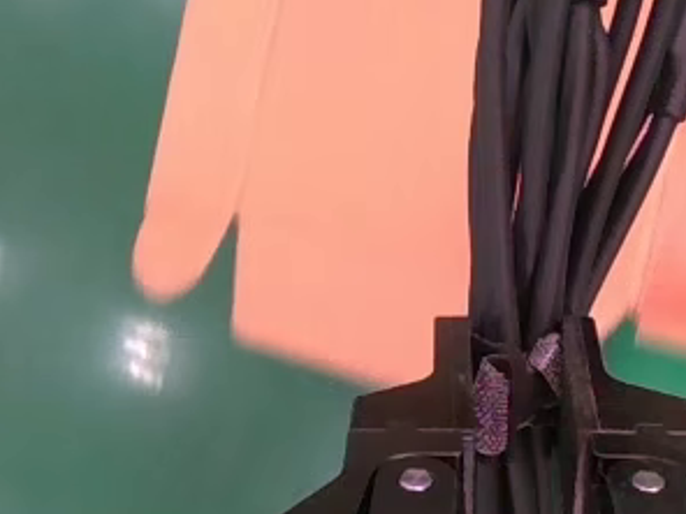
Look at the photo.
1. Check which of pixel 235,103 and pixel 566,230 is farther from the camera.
Pixel 235,103.
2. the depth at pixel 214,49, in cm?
Around 40.8 cm.
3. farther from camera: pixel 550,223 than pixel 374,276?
No.
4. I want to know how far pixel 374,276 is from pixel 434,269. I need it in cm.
Around 2.5 cm.
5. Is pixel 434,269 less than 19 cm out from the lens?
No.
